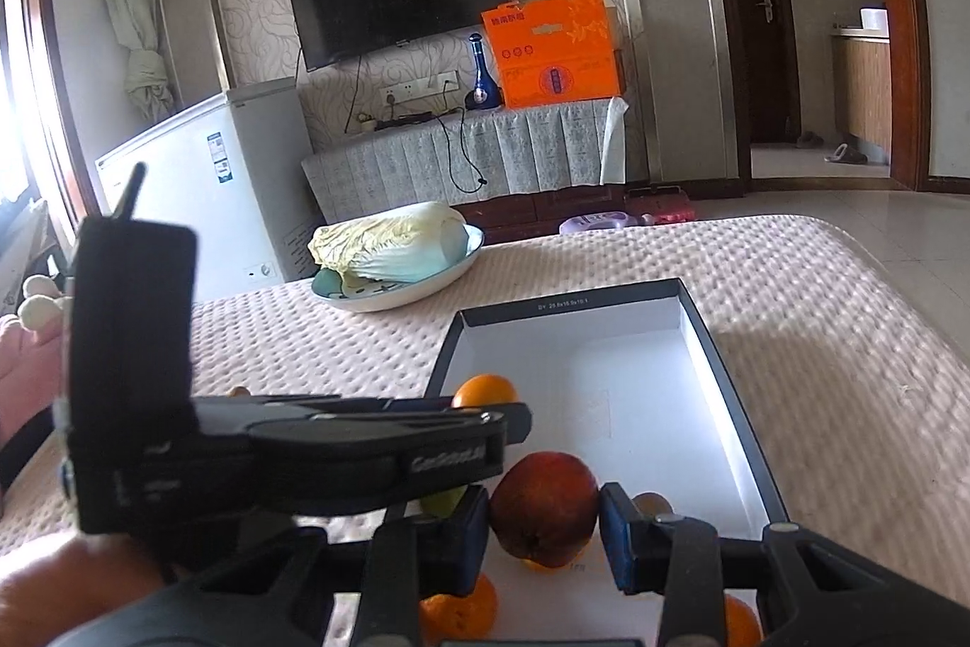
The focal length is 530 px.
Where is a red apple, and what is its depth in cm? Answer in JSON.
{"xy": [545, 503], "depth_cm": 13.1}
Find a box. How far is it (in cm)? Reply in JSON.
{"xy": [553, 49], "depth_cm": 149.8}
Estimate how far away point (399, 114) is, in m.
2.041
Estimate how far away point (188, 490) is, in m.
0.104
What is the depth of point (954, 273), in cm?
135.3
